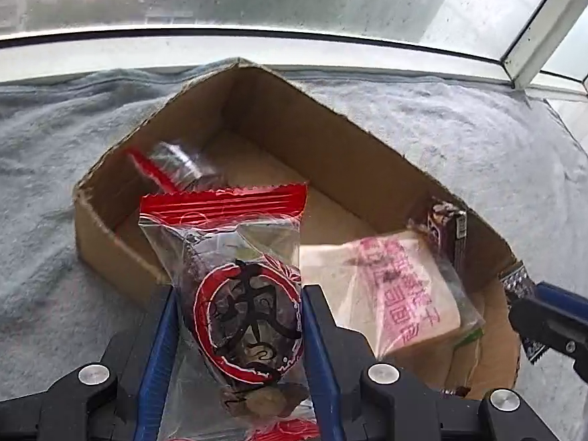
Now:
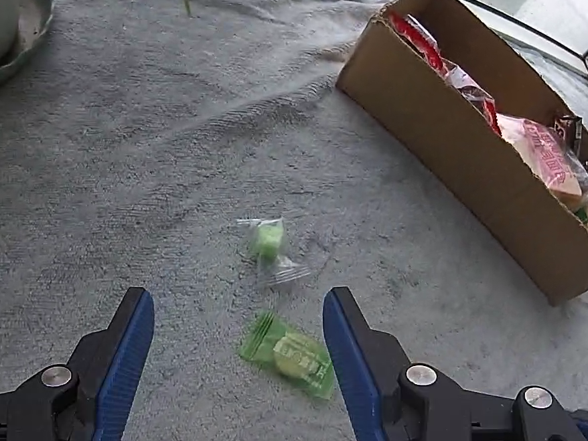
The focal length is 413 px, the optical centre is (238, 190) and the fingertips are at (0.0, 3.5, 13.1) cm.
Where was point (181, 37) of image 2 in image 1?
out of view
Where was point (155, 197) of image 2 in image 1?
out of view
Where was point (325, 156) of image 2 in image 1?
[48, 372]
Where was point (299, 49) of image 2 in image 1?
[41, 211]
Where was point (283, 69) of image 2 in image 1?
[15, 252]
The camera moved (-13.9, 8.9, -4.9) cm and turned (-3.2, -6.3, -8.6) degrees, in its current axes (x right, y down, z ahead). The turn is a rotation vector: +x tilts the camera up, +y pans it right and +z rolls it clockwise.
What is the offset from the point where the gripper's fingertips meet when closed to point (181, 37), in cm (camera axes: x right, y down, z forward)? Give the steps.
Match in image 1: out of view, so can't triangulate
Depth: about 26.3 cm
Right of the camera: about -3.8 cm
Down from the camera: about -10.3 cm
From the fingertips = (right, down, depth) - fingertips = (-3.8, -10.3, 26.3) - (0.0, 3.5, 13.1) = (-3.8, -13.8, 13.2) cm
Would the fingertips close on that exact spot? no
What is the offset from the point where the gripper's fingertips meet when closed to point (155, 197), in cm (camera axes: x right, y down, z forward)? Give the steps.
Match in image 1: out of view, so can't triangulate
Depth: about 19.3 cm
Right of the camera = (x - centre x) * depth / focal length = (155 - 238) * 19.3 / 413 = -3.9 cm
Down from the camera = (y - centre y) * depth / focal length = (197 - 190) * 19.3 / 413 = 0.3 cm
From the fingertips = (right, down, depth) - fingertips = (-3.9, 0.3, 19.3) - (0.0, 3.5, 13.1) = (-3.9, -3.2, 6.2) cm
Would the fingertips close on that exact spot? no
